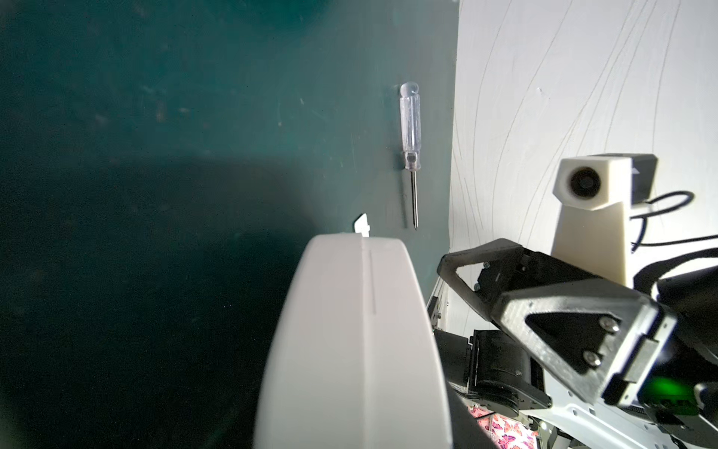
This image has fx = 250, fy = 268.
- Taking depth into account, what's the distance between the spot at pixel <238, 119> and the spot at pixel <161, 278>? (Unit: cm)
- My estimate is 4.9 cm.
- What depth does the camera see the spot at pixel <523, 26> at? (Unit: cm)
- Maybe 47.9 cm.
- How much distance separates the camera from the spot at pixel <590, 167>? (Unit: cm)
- Roughly 16.4 cm.
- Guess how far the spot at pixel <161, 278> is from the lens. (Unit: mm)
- Depth: 66 mm.
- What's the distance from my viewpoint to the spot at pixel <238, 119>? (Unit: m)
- 0.082 m, roughly.
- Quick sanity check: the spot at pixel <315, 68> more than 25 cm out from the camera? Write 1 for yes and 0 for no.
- 0
